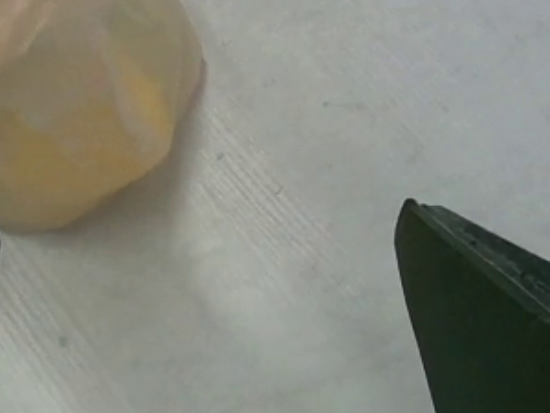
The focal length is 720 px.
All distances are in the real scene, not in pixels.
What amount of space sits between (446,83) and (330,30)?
7.4 centimetres

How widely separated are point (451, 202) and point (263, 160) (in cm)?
10.5

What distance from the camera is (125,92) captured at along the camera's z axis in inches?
13.11

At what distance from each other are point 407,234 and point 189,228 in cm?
25.8

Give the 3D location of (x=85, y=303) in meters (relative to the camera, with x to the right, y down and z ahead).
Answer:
(-0.102, 0.052, 0.388)

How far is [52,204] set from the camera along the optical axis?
0.356m

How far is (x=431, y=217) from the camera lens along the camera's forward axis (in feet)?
0.452

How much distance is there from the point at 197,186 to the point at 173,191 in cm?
1.4

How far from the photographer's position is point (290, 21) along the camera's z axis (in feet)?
1.415

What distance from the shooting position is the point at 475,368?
0.385 feet

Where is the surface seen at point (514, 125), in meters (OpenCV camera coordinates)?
(0.134, -0.046, 0.419)

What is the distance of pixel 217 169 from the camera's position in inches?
16.08

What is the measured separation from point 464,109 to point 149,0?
0.189m

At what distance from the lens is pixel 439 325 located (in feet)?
0.439

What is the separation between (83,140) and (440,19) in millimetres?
230

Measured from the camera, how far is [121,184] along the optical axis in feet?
1.200

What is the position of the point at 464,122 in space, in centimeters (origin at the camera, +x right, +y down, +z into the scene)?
(10.7, -4.9, 41.9)

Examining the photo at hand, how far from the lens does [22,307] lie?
0.387 m
